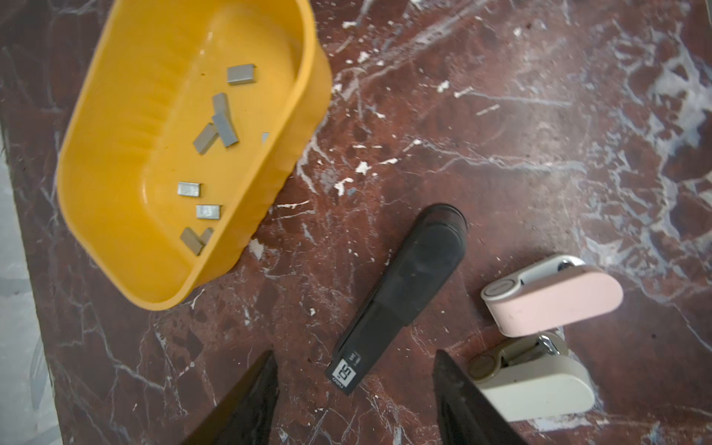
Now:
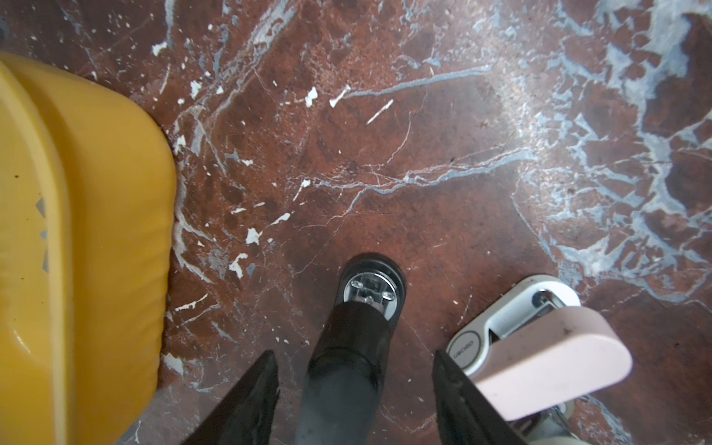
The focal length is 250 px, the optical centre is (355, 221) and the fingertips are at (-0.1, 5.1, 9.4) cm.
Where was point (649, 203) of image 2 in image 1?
[655, 224]
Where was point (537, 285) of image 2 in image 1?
[564, 257]
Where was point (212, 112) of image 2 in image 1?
[368, 75]
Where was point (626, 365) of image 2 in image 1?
[618, 299]
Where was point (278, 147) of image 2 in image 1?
[407, 112]
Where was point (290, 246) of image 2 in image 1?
[388, 183]
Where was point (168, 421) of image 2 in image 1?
[228, 295]
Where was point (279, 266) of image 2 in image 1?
[373, 195]
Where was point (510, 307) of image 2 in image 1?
[540, 268]
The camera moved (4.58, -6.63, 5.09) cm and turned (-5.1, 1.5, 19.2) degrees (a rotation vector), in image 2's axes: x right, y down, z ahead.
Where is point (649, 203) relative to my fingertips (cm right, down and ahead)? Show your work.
Match in image 1: (655, 224)
Lens distortion: small
With the camera's turn undone = (655, 224) rotated by (5.1, -1.5, -19.2) degrees = (626, 105)
Disparity in y = 105 - 203 = -98 px
Pixels from centre = 105 - 221 = -116 px
Depth = (focal length · move down - pixels from centre · move ahead) / disparity = (250 · (-6.63) - (-116) · 5.09) / (-98) = (-1657.5 - (-590.44)) / (-98) = -1067.06 / (-98) = 10.9 cm
Right of the camera = (x - centre x) · depth / focal length = (649 - 355) · 10.9 / 250 = 12.8 cm
Down from the camera = (y - centre y) · depth / focal length = (203 - 221) · 10.9 / 250 = -0.8 cm
Offset = (right, down, depth) - fingertips = (12.8, -0.8, 10.9) - (-0.1, 5.1, 9.4) = (12.9, -5.9, 1.5) cm
Is that point where the fingertips would close? no
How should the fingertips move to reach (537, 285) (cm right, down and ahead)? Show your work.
Match in image 1: (564, 257)
Lens distortion: small
With the camera's turn undone = (564, 257) rotated by (5.1, -1.5, -19.2) degrees = (550, 166)
Disparity in y = 166 - 285 = -119 px
Pixels from centre = 166 - 221 = -55 px
Depth = (focal length · move down - pixels from centre · move ahead) / disparity = (250 · (-6.63) - (-55) · 5.09) / (-119) = (-1657.5 - (-279.95)) / (-119) = -1377.55 / (-119) = 11.6 cm
Right of the camera ≈ 8.5 cm
Down from the camera ≈ 2.8 cm
Offset = (right, down, depth) - fingertips = (8.5, 2.8, 11.6) - (-0.1, 5.1, 9.4) = (8.6, -2.3, 2.2) cm
Is that point where the fingertips would close? no
